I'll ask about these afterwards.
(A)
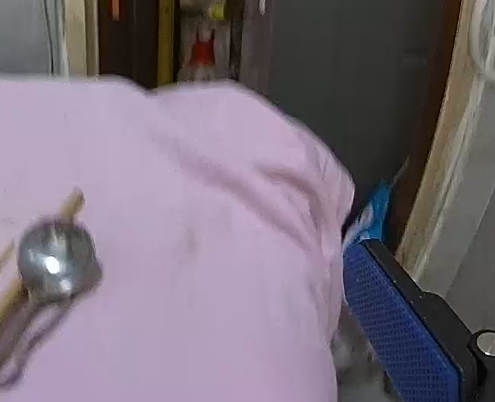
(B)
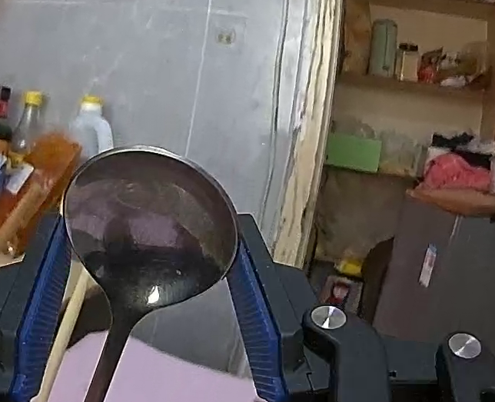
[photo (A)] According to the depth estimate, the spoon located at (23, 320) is 21.9 centimeters from the camera.
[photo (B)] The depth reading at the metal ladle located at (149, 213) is 10.7 centimeters.
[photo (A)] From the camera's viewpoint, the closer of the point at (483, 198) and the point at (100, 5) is the point at (100, 5).
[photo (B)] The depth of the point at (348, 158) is 186.3 centimeters.
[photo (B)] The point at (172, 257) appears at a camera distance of 10.9 centimeters.
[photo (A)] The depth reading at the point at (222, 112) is 39.9 centimeters.
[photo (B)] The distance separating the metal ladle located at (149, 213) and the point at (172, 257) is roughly 1.2 centimeters.
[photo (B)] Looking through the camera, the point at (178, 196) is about 10.7 centimeters away.
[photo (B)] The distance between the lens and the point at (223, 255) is 11.0 centimeters.
